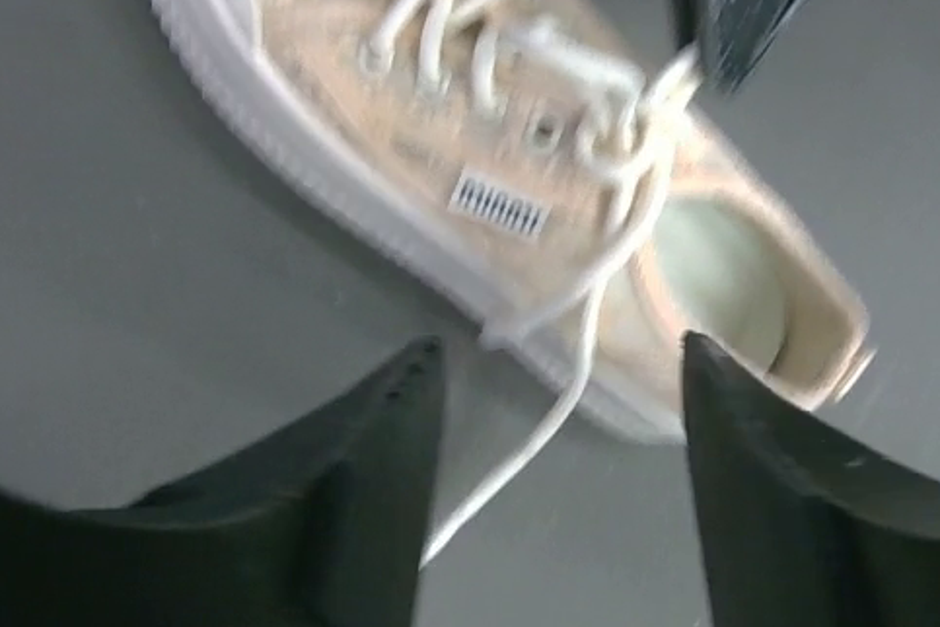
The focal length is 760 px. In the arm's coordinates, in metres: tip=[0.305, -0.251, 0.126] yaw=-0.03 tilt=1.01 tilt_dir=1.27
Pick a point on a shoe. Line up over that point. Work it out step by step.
Shoe: at (378, 22)
Spot straight below the gripper: (438, 341)
Offset right in the picture ≈ -0.029 m
Offset up in the picture ≈ 0.081 m
Picture right, in the arm's axes = (cos(yaw), sin(yaw)) = (cos(-0.03), sin(-0.03)) = (1.000, -0.030)
Picture up, in the arm's axes = (-sin(yaw), cos(yaw)) = (0.030, 1.000)
Move = offset right · picture right + offset up · picture up = -0.029 · (1.000, -0.030) + 0.081 · (0.030, 1.000) = (-0.027, 0.082) m
New position = tip + move = (0.305, -0.251) + (-0.027, 0.082) = (0.278, -0.169) m
Length of the move = √((-0.027)² + 0.082²) = 0.086 m
Already lined up (within 0.02 m)? 0.086 ≥ 0.02, so no
